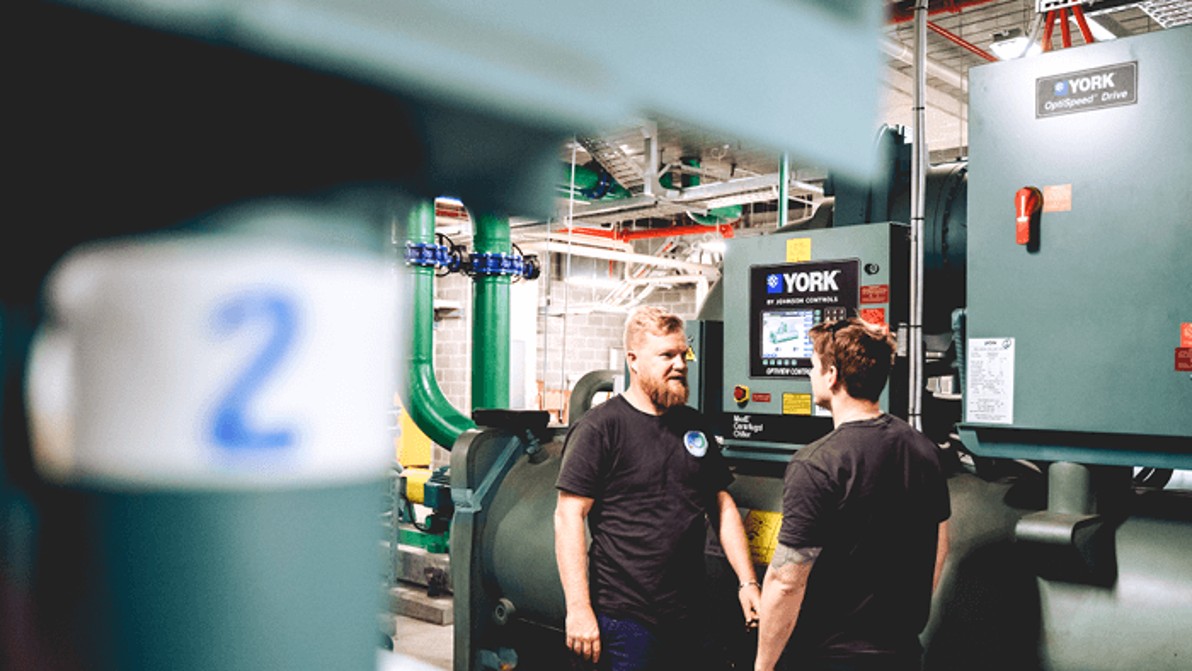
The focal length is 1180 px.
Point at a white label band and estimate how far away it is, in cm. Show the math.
Location: (213, 365)
Edges: (29, 375), (394, 361)
Size in pixels = sqrt((394 - 29)^2 + (375 - 361)^2) = 365 px
True size: about 20.0 cm
Distance = focal length * true size / size in pixels = 1180 * 20.0 / 365 = 64.7 cm
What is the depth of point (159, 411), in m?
0.65
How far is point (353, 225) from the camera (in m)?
0.66
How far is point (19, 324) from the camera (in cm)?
64.7
